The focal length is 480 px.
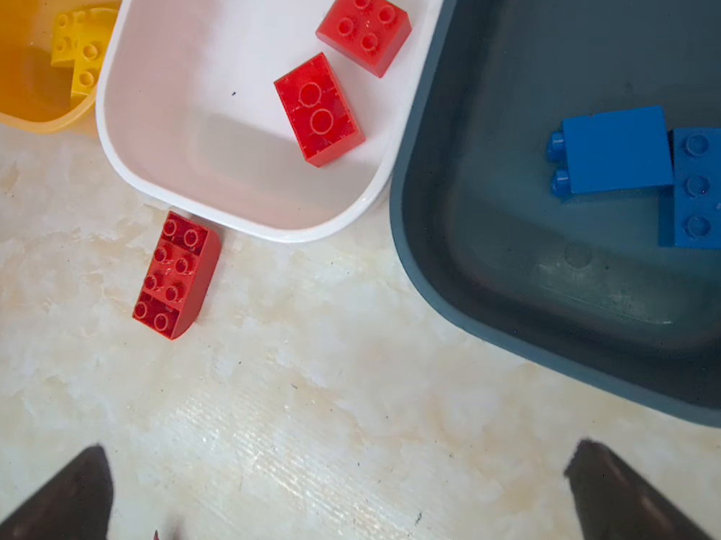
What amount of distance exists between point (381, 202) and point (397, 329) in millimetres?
65

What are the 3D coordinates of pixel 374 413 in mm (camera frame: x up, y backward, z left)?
(-68, -268, -7)

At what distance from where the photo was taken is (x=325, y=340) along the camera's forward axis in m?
0.28

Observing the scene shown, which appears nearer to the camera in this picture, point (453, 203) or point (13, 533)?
point (13, 533)

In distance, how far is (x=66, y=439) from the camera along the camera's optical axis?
0.33 meters

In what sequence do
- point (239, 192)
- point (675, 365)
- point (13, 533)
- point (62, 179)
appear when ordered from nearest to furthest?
point (13, 533), point (675, 365), point (239, 192), point (62, 179)

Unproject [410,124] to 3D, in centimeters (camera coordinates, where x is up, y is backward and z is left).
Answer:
(5.7, -19.4, -2.0)

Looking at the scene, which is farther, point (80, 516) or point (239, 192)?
point (239, 192)

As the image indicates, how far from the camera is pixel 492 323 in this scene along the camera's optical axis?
0.20 meters

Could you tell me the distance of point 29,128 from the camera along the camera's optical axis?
25.4 centimetres

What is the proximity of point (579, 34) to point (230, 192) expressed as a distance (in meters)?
0.20

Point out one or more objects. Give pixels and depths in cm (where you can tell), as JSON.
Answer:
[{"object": "flat blue brick", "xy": [715, 187], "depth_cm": 20.3}, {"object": "upright red brick", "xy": [364, 26], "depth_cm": 24.7}, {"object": "dark bin", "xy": [464, 82]}, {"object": "flipped red brick", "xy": [318, 111], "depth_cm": 25.0}, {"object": "tipped blue brick", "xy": [615, 151], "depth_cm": 20.2}]

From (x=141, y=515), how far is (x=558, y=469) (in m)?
0.24

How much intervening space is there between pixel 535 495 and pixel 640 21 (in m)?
0.22

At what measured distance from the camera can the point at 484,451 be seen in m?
0.25

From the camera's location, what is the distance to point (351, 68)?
26.7 centimetres

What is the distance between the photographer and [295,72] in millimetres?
250

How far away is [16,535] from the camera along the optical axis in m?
0.07
